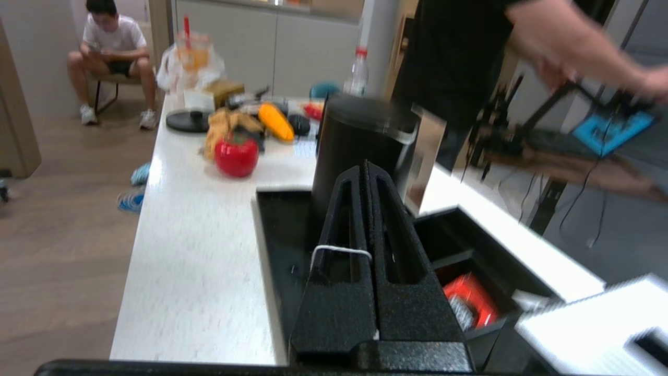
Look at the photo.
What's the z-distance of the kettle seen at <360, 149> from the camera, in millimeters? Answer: About 380 mm
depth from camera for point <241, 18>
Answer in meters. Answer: About 1.791 m
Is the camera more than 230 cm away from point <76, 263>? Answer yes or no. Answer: No
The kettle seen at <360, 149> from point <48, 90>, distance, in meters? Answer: About 3.306 m
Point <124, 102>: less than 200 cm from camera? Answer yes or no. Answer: No
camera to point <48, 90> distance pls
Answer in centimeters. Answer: About 264.5 cm
